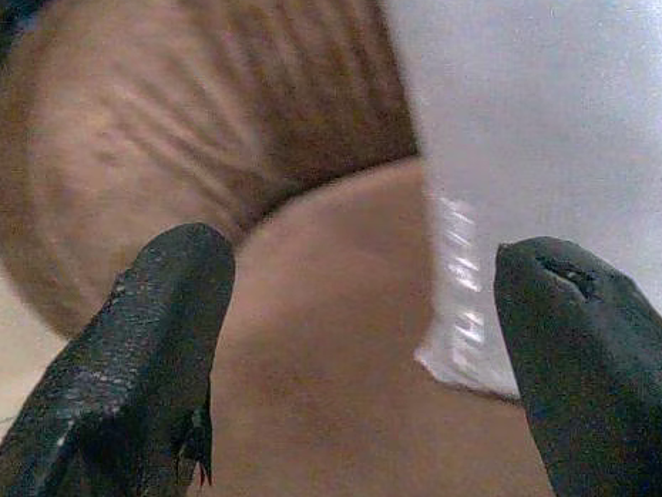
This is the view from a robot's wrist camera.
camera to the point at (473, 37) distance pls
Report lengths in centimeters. Approximately 37.8 centimeters.
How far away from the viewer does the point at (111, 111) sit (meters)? Approximately 0.604 meters.
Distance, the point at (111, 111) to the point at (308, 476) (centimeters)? Approximately 41.0 centimeters.
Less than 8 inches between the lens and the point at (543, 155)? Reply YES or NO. NO.
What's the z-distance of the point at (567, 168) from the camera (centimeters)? Approximately 37.1 centimeters.
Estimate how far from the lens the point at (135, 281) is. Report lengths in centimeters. Approximately 7.1 centimeters.
